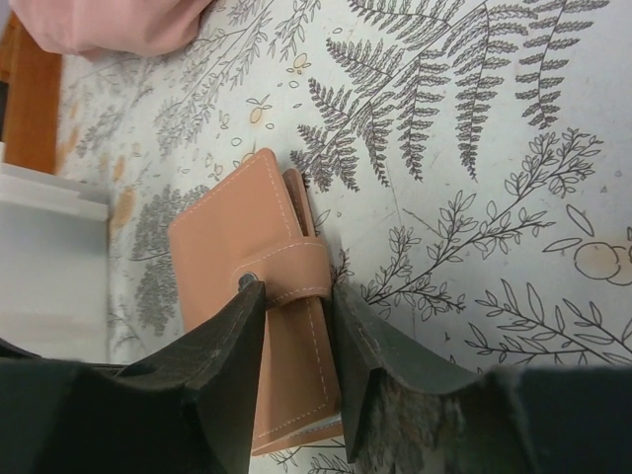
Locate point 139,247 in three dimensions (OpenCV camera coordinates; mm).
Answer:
(-115, 7, 273)

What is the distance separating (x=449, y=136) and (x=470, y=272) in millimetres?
44

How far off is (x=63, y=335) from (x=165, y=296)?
0.075 metres

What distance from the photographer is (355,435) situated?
3.75 inches

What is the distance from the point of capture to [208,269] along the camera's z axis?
0.587ft

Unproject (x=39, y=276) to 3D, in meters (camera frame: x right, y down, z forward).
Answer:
(-0.173, 0.025, 0.259)

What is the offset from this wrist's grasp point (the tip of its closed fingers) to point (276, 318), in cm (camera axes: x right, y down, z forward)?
(-0.8, 0.9, 0.1)

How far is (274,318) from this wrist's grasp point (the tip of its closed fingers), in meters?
0.013

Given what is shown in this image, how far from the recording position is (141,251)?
0.889 ft

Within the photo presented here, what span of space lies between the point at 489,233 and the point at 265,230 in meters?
0.079

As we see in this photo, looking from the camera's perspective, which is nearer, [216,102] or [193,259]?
[193,259]

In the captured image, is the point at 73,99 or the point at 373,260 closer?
the point at 373,260

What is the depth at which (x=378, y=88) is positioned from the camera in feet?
0.527

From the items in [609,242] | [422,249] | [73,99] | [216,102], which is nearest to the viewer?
[609,242]

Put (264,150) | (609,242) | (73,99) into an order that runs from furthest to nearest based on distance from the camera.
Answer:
(73,99) → (264,150) → (609,242)

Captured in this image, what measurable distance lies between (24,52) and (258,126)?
429 millimetres

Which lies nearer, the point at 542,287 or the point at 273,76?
the point at 542,287

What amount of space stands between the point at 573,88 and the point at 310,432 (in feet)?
0.428

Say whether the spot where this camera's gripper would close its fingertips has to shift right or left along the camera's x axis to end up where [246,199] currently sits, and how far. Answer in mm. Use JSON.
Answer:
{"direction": "left", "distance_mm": 22}

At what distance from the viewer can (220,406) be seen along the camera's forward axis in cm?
7.3

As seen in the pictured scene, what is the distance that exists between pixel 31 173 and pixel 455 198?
0.287m

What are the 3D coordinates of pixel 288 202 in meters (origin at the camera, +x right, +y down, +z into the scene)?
(-0.010, -0.013, 0.160)

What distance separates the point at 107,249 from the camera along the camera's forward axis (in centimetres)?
30.9

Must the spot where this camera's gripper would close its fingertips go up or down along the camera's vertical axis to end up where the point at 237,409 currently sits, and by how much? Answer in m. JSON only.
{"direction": "down", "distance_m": 0.017}

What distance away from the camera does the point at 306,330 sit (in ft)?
0.467

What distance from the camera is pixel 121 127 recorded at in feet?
1.090

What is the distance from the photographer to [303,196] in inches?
6.83
